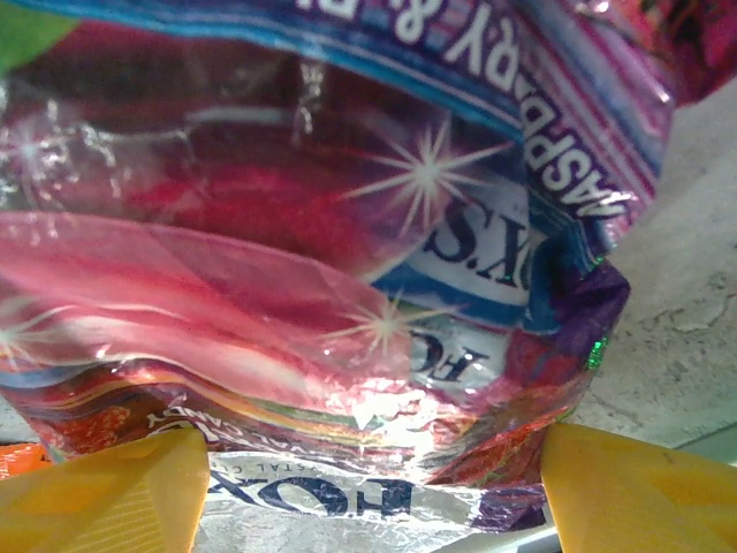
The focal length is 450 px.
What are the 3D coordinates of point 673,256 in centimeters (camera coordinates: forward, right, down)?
(8.1, 5.5, -0.4)

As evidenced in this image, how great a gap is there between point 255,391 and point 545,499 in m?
0.077

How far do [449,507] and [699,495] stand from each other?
0.169 ft

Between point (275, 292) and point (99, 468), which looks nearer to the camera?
point (275, 292)

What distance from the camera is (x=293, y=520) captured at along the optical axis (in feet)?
0.566

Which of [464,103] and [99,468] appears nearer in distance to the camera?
[464,103]

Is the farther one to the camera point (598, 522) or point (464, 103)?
point (598, 522)

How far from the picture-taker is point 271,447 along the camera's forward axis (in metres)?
0.083

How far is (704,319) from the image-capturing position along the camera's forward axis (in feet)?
0.287

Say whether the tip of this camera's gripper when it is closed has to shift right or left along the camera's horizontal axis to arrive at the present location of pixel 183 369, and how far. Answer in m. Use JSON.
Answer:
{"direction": "left", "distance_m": 0.028}

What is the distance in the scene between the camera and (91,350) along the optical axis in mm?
62

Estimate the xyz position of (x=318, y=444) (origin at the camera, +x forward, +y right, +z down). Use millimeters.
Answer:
(75, -9, 28)

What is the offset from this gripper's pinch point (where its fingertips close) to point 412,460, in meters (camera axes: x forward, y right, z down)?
(-0.019, 0.006, -0.005)

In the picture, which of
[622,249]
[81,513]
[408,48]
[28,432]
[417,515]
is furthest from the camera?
[28,432]

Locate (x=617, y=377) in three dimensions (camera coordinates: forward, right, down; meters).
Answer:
(0.100, 0.056, 0.023)

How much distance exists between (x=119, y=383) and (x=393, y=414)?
1.68 inches

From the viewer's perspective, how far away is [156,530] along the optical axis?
0.241 ft

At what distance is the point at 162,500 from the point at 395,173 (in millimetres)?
69

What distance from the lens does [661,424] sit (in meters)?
0.106

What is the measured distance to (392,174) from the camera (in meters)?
0.044

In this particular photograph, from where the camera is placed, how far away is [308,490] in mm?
102

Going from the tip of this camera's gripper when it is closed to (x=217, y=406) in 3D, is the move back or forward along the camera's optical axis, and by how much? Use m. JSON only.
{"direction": "back", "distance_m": 0.021}

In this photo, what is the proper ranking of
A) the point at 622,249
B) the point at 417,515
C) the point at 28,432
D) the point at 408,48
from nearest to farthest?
1. the point at 408,48
2. the point at 622,249
3. the point at 417,515
4. the point at 28,432

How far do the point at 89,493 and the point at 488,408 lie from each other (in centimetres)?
6.3

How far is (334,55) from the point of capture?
40mm

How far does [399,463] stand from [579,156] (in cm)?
5.6

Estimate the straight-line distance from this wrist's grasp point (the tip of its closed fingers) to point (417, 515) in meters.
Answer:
0.028
